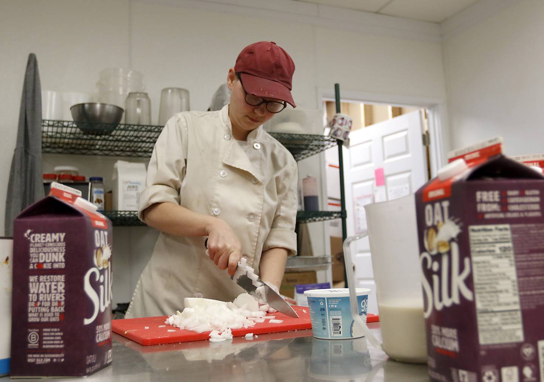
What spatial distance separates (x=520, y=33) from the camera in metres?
3.01

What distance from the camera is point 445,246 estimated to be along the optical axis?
45 centimetres

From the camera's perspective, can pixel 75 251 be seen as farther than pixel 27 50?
No

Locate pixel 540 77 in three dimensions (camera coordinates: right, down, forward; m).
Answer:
(1.55, -0.65, 2.89)

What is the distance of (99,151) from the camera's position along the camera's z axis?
255cm

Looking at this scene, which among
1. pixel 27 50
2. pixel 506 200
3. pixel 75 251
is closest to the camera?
pixel 506 200

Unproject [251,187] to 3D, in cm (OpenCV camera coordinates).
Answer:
(-6, -1, 153)

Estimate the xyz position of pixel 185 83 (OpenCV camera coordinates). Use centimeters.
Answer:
(-49, -60, 281)

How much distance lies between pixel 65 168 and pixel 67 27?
2.70 feet

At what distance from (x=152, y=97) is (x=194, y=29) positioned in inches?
19.5

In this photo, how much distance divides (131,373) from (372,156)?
360cm

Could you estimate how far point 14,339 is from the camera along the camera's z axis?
545mm

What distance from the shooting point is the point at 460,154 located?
0.51 metres

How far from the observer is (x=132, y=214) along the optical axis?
7.43ft

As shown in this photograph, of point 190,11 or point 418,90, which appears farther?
point 418,90

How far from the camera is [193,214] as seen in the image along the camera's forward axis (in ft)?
4.40

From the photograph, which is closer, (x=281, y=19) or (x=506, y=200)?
(x=506, y=200)

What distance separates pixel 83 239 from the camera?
21.2 inches

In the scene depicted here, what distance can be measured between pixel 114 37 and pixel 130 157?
2.18ft

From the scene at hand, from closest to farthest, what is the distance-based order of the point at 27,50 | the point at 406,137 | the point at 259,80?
the point at 259,80 < the point at 27,50 < the point at 406,137

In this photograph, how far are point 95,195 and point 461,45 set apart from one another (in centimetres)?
260

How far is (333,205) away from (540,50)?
166 centimetres

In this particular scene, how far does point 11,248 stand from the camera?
563 millimetres
